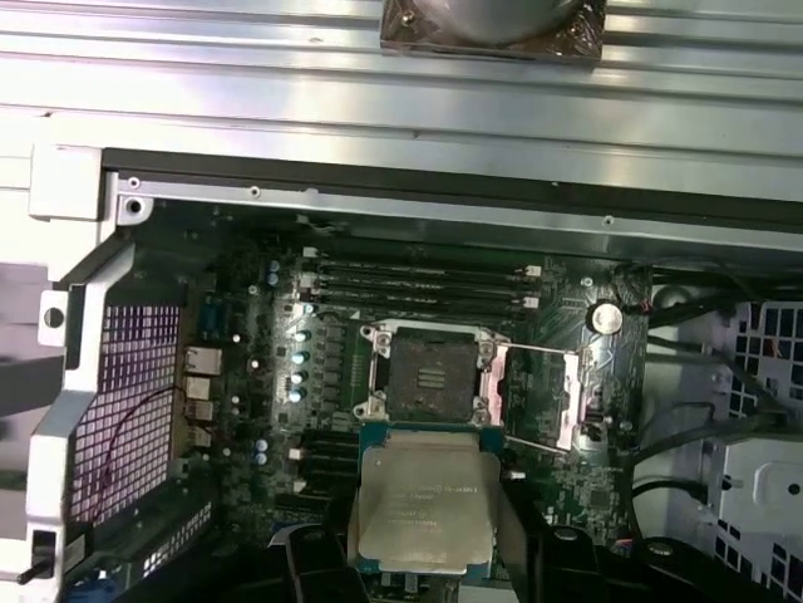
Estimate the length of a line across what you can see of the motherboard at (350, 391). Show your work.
Actual size ~ 30.3 cm
Edges: (187, 378), (638, 414)
Size in the image = sqrt((638 - 187)**2 + (414 - 378)**2) = 452 px
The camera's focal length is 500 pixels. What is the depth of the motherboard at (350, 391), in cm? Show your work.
Distance from the camera = focal length * actual size / size in the image = 500 * 30.3 / 452 = 33.5 cm
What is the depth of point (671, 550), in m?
0.106
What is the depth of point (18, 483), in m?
0.371
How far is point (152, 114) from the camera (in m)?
0.373
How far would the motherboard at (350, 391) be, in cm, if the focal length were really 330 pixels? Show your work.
Distance from the camera = focal length * actual size / size in the image = 330 * 30.3 / 452 = 22.1 cm
